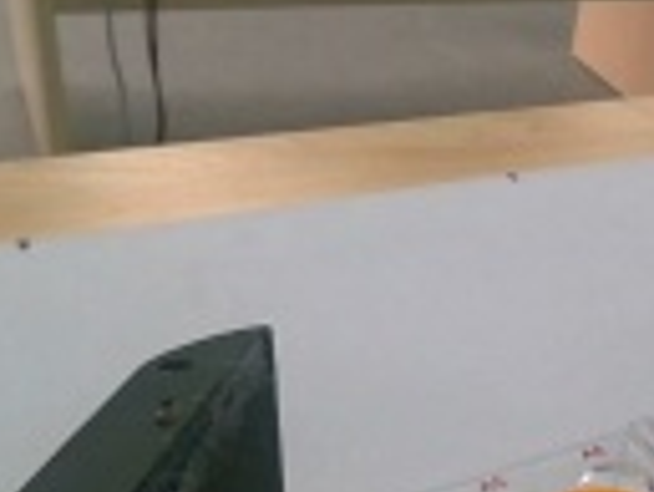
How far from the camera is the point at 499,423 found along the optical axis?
0.339 meters

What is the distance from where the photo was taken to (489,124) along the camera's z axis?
576 millimetres

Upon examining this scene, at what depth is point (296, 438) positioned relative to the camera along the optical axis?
1.089ft

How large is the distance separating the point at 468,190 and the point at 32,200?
7.06 inches

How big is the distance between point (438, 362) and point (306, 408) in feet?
0.163

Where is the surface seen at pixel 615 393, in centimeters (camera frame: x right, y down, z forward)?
(9.6, 4.8, 35.4)

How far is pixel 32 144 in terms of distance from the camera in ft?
6.659

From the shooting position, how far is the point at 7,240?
0.457 metres

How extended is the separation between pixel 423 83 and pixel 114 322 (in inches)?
76.55

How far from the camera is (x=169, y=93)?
215.0 cm

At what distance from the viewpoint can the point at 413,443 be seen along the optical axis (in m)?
0.331

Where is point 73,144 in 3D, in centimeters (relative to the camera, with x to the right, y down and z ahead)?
(-36.7, -14.4, 176.9)

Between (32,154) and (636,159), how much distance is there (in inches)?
64.24

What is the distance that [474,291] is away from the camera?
1.323 ft

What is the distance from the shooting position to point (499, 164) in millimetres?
537

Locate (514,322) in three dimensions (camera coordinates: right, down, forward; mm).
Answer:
(67, 27, 387)
